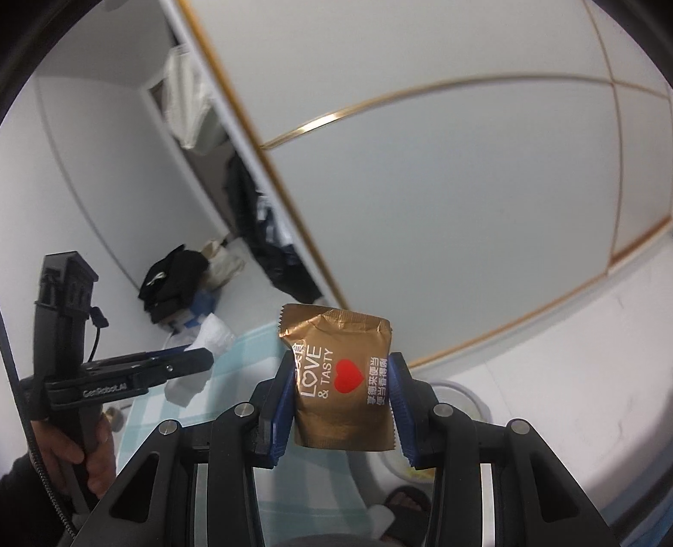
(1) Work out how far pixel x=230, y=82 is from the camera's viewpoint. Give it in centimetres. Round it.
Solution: Around 26 cm
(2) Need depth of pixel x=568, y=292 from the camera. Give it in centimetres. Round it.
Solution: Around 51 cm
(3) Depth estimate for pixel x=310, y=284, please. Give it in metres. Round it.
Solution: Around 0.64 m
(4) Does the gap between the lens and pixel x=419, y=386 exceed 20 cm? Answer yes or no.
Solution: No
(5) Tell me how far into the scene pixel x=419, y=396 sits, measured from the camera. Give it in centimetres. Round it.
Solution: Around 8 cm
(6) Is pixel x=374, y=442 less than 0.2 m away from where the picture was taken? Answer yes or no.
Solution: Yes
